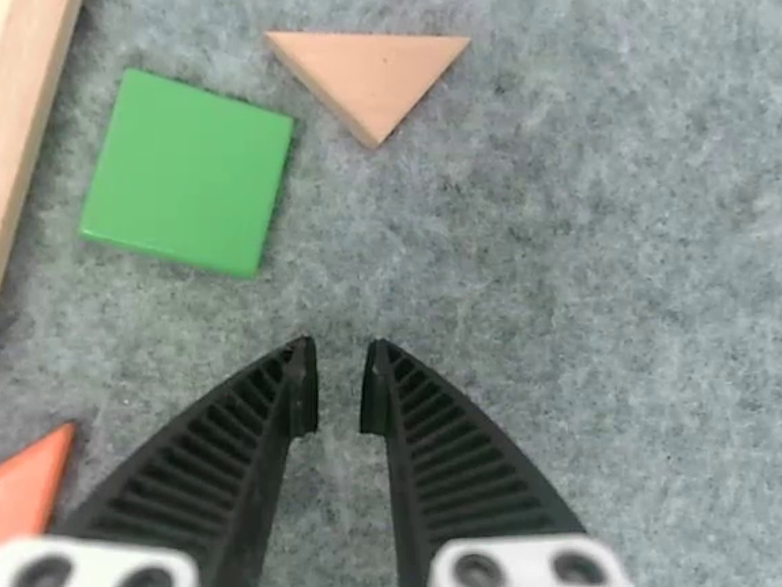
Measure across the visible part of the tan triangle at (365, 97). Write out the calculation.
Actual size ≈ 2.3 cm
Edges: (365, 144), (367, 34)
Apparent size = √((367 - 365)² + (144 - 34)²) = 110 px
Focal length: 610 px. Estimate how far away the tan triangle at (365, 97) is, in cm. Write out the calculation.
Depth = focal length × actual size / apparent size = 610 × 2.3 / 110 = 12.8 cm
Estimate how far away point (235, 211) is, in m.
0.122
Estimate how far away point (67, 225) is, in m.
0.123
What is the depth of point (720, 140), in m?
0.165
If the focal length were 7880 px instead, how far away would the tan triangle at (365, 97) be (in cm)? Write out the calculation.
Depth = focal length × actual size / apparent size = 7880 × 2.3 / 110 = 164.8 cm
